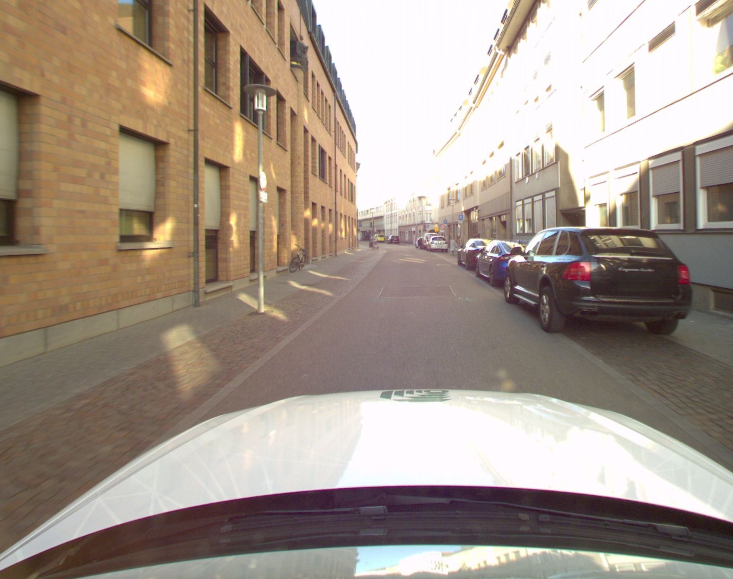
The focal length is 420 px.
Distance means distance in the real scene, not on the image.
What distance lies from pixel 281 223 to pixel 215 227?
20.3 feet

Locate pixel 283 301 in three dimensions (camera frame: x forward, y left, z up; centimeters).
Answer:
(1065, 198, -24)

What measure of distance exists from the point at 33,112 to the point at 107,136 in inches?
45.8

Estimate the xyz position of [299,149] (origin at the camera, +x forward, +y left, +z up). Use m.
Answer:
(20.03, 3.18, 6.71)

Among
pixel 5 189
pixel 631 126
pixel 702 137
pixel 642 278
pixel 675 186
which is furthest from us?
pixel 631 126

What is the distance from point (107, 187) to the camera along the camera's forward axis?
7.25 m

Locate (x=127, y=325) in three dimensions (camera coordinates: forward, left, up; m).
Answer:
(7.99, 4.13, -0.56)

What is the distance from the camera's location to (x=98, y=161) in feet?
22.9

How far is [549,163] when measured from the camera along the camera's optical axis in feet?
51.0

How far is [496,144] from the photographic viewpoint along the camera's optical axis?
2527 cm

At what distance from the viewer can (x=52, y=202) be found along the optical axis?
6.24m

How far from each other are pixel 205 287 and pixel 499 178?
19.7 m

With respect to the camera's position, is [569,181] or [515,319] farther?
[569,181]

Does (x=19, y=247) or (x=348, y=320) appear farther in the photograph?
(x=348, y=320)

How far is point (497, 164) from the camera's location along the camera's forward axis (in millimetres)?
25283

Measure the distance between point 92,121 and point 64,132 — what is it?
26.7 inches

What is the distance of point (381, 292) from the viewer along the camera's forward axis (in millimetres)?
11518

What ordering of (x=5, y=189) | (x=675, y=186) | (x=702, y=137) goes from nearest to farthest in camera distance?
(x=5, y=189), (x=702, y=137), (x=675, y=186)

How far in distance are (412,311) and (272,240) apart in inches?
355

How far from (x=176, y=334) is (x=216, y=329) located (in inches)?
24.4

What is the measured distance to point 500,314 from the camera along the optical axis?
25.8ft

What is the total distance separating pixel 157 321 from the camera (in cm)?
845
